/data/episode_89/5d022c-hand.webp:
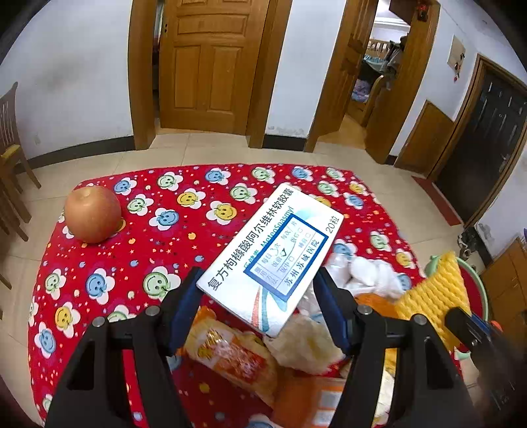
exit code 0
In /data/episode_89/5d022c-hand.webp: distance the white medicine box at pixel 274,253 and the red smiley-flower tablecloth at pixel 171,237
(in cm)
approx. 15.0 centimetres

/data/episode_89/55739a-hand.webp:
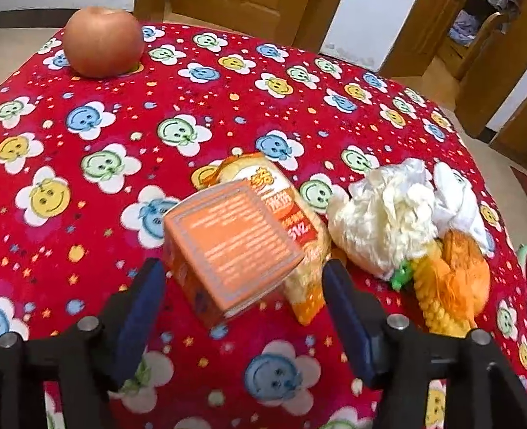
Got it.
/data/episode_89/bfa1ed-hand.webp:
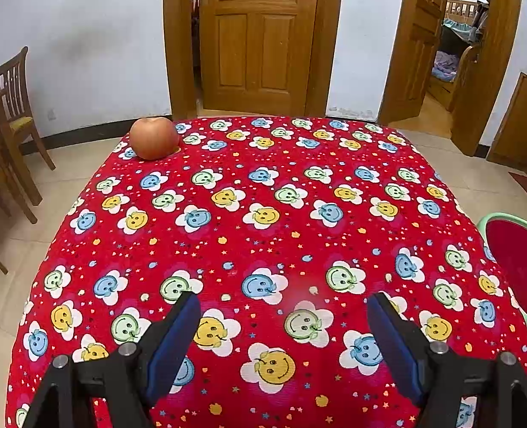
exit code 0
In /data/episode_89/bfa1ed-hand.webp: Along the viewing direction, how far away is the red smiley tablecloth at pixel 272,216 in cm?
approx. 28.2 centimetres

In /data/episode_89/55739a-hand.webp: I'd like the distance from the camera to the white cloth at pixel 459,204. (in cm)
approx. 19.8 centimetres

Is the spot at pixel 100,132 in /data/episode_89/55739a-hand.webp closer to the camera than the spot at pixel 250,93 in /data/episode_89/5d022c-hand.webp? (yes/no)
yes

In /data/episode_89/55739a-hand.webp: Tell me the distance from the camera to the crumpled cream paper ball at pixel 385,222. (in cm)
approx. 13.4 centimetres

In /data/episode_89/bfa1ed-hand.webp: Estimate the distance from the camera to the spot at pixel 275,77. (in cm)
approx. 161.1 centimetres

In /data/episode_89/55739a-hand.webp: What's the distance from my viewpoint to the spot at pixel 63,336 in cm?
approx. 6.4 centimetres

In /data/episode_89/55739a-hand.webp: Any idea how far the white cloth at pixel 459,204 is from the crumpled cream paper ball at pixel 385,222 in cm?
approx. 11.4 centimetres

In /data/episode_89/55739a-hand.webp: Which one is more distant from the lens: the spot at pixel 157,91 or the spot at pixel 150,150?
the spot at pixel 157,91

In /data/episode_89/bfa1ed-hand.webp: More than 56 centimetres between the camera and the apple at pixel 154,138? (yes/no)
no

